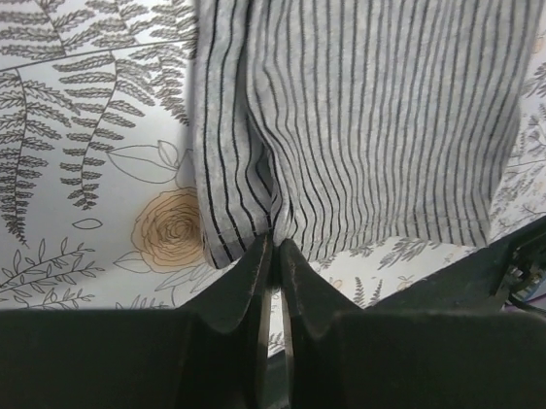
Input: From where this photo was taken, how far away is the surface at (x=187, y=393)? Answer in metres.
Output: About 0.043 m
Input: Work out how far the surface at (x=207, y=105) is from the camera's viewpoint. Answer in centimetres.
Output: About 13.4 cm
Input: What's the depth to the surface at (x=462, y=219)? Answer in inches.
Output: About 8.9 in
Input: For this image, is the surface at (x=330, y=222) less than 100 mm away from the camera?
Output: No
